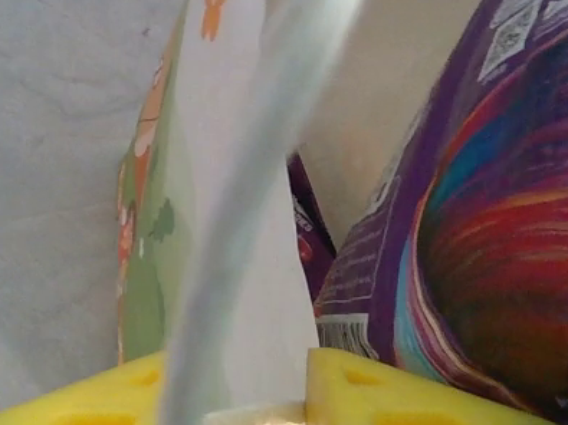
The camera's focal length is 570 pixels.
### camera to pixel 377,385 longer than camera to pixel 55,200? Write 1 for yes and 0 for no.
0

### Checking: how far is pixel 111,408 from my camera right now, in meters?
Somewhere near 0.071 meters.

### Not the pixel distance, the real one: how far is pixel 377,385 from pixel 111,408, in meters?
Estimated: 0.035 meters.

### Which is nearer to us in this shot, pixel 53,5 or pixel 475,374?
Looks like pixel 475,374.

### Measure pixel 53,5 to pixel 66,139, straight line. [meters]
I'd say 0.100 meters.

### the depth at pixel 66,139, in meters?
0.353 meters.

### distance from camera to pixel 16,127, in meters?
I'd estimate 0.342 meters.

